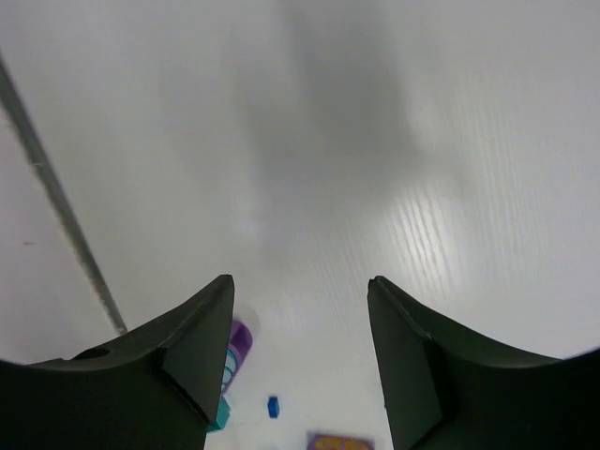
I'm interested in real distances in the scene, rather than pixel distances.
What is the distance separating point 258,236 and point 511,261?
19.3cm

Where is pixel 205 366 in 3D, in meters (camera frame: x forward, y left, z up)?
(0.106, 0.029, -0.039)

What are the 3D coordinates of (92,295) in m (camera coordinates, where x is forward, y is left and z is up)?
(0.336, 0.197, -0.061)

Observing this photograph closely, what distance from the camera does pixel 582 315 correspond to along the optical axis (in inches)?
10.72

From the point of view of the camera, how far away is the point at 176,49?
266 millimetres

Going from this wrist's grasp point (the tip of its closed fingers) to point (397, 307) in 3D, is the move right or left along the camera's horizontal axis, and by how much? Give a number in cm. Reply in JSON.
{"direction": "right", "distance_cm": 2.9}

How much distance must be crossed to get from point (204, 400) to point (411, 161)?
211 mm

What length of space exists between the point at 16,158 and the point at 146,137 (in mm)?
120

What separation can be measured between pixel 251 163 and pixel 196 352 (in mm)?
202

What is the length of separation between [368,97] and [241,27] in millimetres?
101

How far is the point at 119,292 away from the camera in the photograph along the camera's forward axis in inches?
13.30

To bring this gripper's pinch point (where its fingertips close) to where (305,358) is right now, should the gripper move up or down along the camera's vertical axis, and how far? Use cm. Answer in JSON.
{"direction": "down", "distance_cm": 9.2}

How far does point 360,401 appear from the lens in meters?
0.328

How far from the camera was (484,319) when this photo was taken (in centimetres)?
28.6

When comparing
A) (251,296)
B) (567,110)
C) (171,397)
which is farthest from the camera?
(251,296)

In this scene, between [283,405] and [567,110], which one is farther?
[283,405]

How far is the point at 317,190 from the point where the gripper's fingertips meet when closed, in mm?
140

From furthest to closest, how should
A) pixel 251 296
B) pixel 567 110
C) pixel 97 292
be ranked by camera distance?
pixel 97 292
pixel 251 296
pixel 567 110

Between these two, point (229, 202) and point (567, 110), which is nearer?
point (567, 110)

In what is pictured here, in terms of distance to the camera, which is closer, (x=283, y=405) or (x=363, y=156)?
(x=363, y=156)

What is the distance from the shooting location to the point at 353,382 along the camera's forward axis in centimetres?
32.3

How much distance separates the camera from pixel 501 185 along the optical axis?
0.256 metres

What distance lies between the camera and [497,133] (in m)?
0.246

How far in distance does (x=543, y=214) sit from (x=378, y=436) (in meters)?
0.238

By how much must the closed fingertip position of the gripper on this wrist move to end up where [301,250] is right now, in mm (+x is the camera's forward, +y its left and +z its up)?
(146, 2, 5)

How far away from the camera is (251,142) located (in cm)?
27.6

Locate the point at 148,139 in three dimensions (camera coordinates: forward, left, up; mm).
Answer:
(289, 125, 71)
